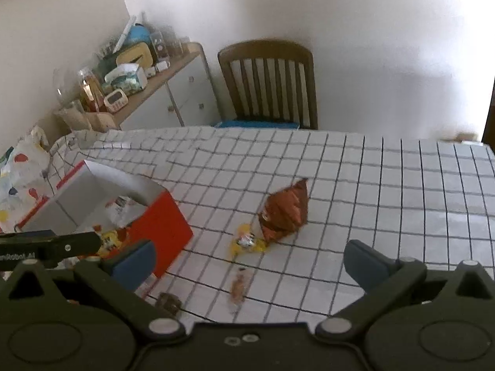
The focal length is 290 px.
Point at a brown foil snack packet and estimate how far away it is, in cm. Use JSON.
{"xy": [284, 214], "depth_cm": 38.4}
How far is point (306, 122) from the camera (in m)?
1.186
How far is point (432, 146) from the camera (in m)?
0.477
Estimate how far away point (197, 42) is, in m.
1.194
